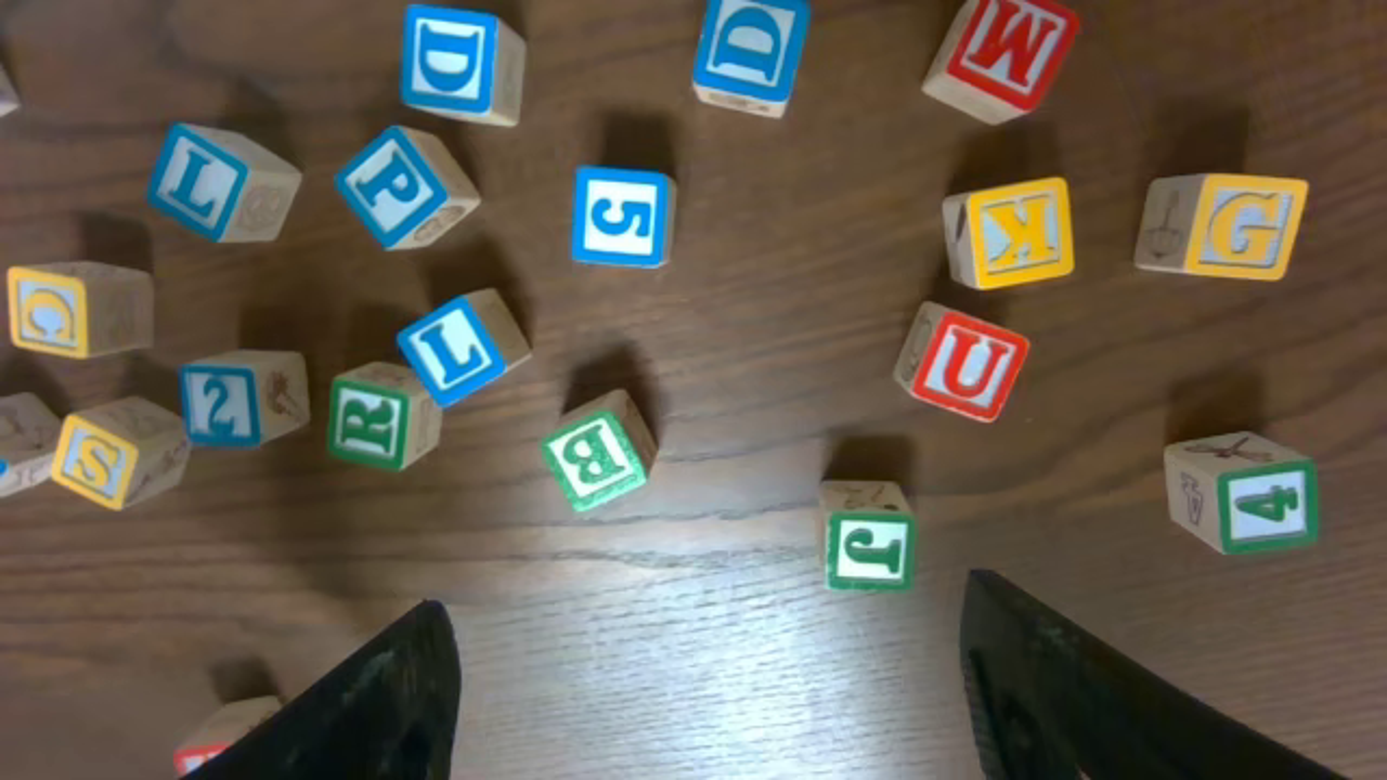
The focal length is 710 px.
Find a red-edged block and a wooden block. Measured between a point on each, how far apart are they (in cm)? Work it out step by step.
Red-edged block: at (961, 360), depth: about 22.9 cm
Wooden block: at (1240, 479), depth: about 22.9 cm
Offset across the image: about 10.1 cm
Depth offset = 22.9 - 22.9 = 0.0 cm
Total distance = sqrt(offset across the image^2 + depth offset^2) = sqrt(10.1^2 + 0.0^2) = 10.1 cm
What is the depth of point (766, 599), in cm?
28.7
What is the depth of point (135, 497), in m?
0.274
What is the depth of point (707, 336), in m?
0.265
